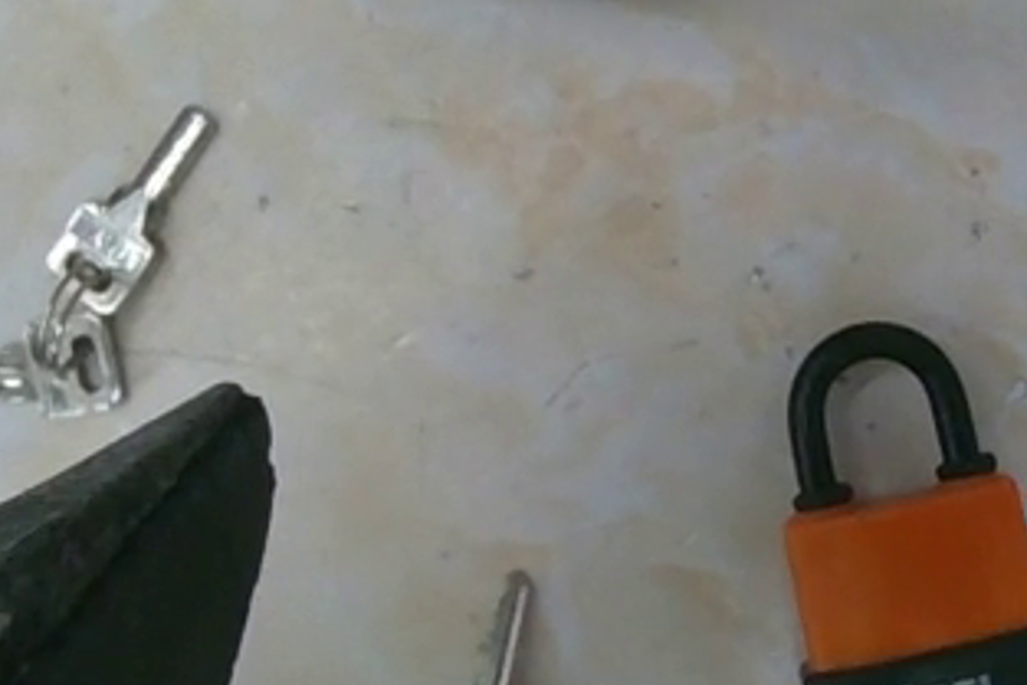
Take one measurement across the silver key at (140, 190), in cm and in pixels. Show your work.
Actual size ≈ 4.0 cm
Endpoints: (79, 293), (190, 107)
Apparent size = sqrt((190 - 79)^2 + (293 - 107)^2) = 217 px
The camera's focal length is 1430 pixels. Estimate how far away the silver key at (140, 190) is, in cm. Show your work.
Depth = focal length * actual size / apparent size = 1430 * 4.0 / 217 = 26.4 cm
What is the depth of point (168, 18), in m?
0.265
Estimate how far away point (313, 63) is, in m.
0.265
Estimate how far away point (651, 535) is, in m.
0.261
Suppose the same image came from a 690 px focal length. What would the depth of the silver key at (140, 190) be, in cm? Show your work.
Depth = focal length * actual size / apparent size = 690 * 4.0 / 217 = 12.7 cm
